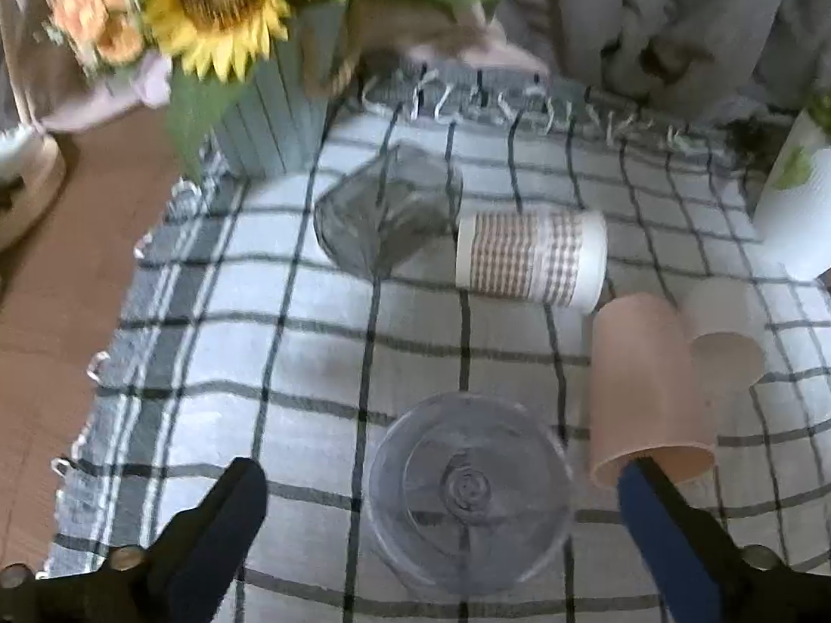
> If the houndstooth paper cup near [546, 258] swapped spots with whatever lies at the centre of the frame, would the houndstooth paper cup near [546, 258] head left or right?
left
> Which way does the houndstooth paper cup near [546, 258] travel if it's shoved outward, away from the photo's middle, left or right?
right
